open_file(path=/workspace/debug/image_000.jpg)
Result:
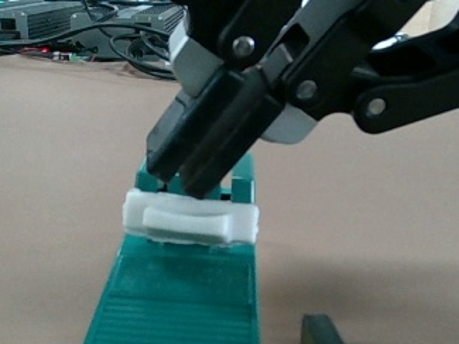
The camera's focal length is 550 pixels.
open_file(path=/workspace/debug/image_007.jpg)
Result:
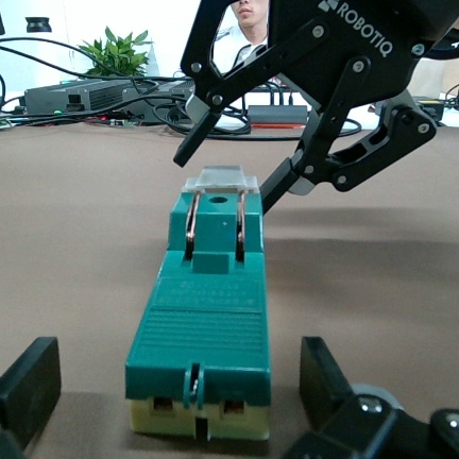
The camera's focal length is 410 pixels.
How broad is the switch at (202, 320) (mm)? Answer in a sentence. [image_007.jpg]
The switch at (202, 320) is roughly 43 millimeters across.
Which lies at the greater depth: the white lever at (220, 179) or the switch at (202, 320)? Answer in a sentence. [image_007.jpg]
Checking the white lever at (220, 179) against the switch at (202, 320), the farther from the camera turns out to be the white lever.
